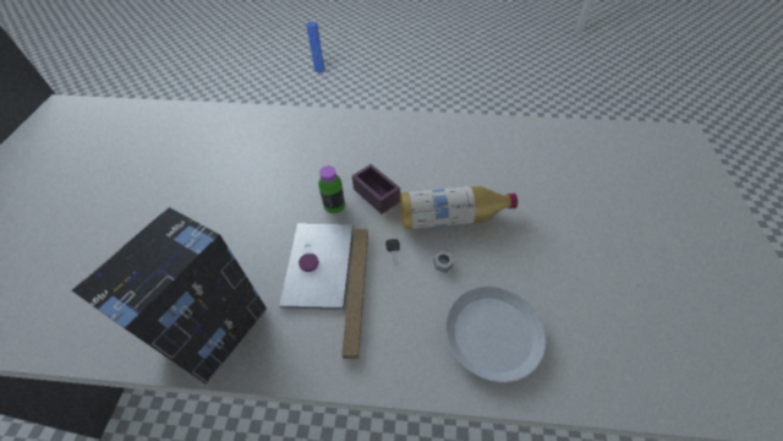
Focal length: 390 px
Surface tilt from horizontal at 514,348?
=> 0 degrees
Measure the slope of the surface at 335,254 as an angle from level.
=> 0 degrees
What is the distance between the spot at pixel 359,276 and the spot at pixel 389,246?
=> 0.09 m
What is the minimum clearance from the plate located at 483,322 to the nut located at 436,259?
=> 0.05 m
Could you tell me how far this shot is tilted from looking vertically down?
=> 37 degrees
